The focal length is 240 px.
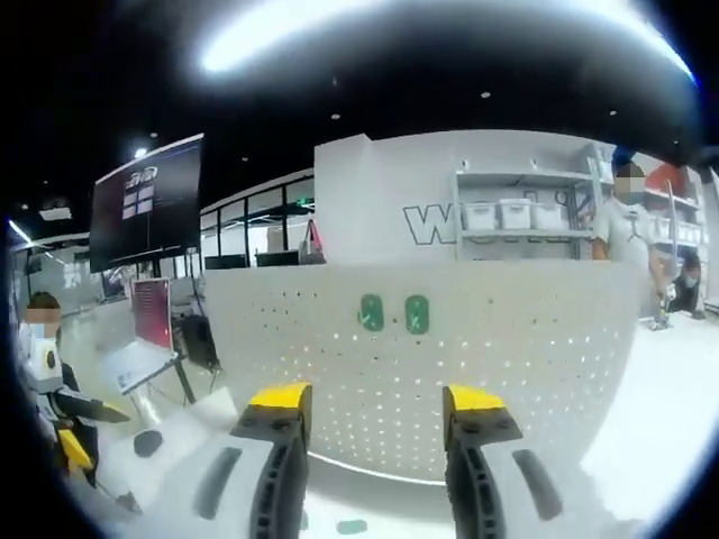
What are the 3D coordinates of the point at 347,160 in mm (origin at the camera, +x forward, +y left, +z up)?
(2749, 332, 1470)

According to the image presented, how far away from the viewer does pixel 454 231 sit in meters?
2.553

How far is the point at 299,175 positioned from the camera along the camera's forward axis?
145.69 inches

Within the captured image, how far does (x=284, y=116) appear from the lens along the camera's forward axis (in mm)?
2101

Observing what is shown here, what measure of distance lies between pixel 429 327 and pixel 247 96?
8.634ft

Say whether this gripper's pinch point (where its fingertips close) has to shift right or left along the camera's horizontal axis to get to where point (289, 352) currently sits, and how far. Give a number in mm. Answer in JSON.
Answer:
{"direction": "left", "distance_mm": 137}

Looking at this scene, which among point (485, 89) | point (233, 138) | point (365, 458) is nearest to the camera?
point (365, 458)

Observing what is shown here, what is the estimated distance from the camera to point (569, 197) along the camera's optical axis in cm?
198.4

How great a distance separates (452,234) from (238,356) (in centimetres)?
254.4

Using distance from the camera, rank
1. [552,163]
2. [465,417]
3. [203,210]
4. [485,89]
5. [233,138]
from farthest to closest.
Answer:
[203,210]
[233,138]
[552,163]
[485,89]
[465,417]

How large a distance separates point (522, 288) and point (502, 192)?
255.3 centimetres

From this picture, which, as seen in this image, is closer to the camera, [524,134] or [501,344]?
[501,344]

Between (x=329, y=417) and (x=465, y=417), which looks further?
(x=329, y=417)

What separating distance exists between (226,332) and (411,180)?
2662 mm

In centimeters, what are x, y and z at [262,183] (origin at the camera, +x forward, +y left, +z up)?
(396.7, 214.3, 177.9)

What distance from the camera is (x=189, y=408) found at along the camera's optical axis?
1.434 feet

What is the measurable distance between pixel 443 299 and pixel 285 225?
4273mm

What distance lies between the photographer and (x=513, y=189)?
2.180m

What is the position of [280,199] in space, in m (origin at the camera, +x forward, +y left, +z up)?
(3.997, 1.728, 1.420)

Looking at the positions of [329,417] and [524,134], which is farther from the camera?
[524,134]

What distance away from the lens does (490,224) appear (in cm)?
188.7

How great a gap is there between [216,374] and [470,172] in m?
3.292

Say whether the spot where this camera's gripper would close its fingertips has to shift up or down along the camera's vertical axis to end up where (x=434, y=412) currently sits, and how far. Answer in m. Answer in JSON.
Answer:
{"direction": "down", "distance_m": 0.118}

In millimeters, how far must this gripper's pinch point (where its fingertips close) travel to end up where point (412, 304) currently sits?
130

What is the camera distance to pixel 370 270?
0.863ft

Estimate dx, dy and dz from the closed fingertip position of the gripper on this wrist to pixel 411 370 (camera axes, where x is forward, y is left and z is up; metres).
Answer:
(0.135, -0.033, -0.055)

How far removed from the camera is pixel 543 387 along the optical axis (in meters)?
0.209
